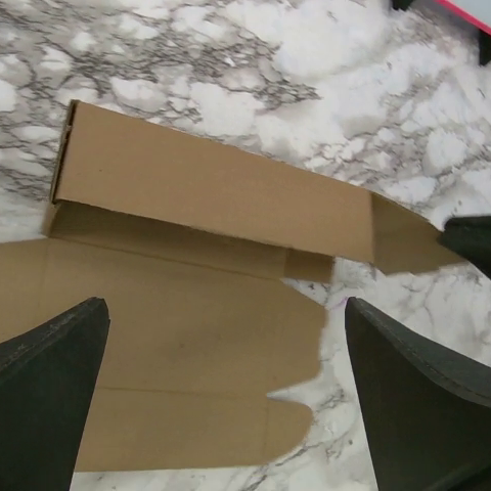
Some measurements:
- I need to know whether the cardboard @ (186, 220) is less than 5 centimetres from the hand's fingertips. Answer yes or no.
- no
